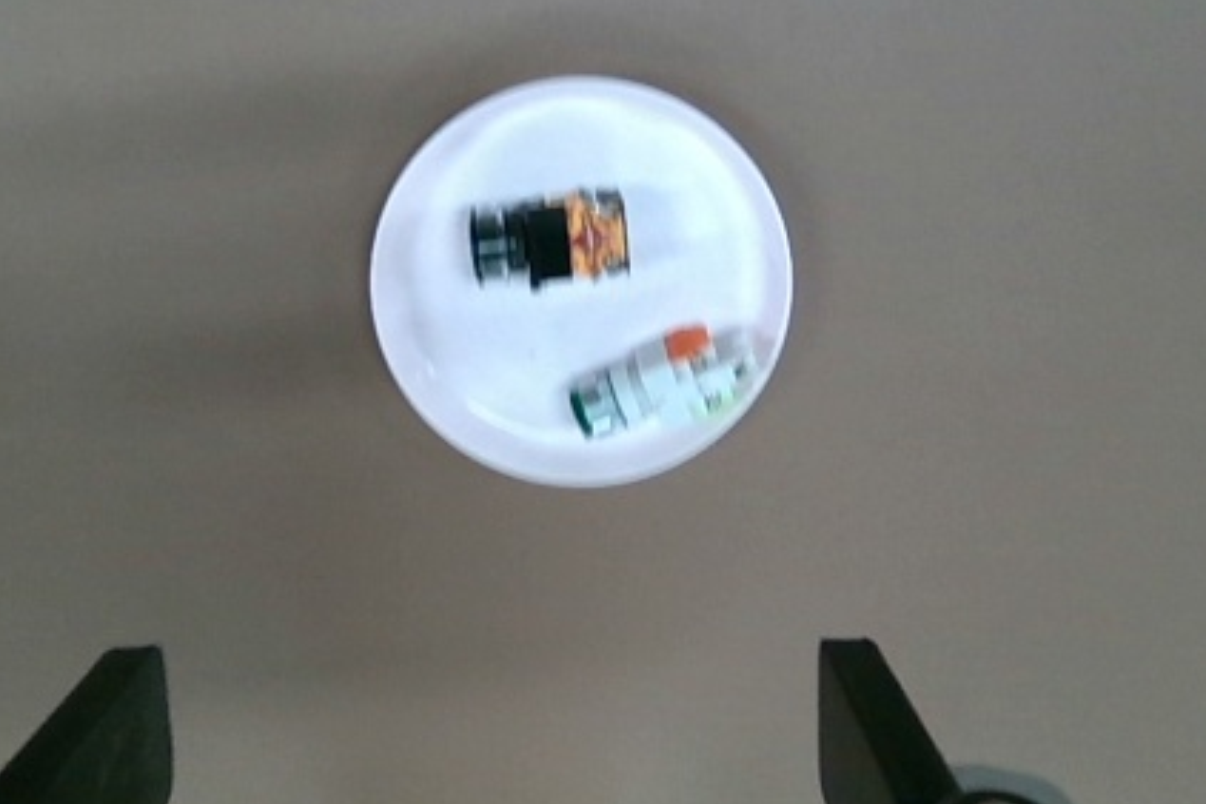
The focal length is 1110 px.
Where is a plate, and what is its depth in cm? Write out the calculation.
Pixel: (486, 357)
Opposite edges: (372, 282), (791, 282)
Span in pixels = 791 - 372 = 419 px
True span ~ 18.5 cm
Distance = focal length * true span / span in pixels = 1110 * 18.5 / 419 = 49.0 cm
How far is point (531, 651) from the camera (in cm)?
54.9
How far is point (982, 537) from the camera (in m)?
0.532
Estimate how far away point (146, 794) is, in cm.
14.0
